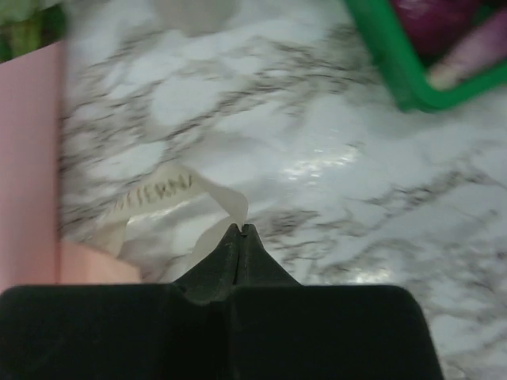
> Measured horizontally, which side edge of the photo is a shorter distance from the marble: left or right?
right
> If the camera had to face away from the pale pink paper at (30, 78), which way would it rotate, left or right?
right
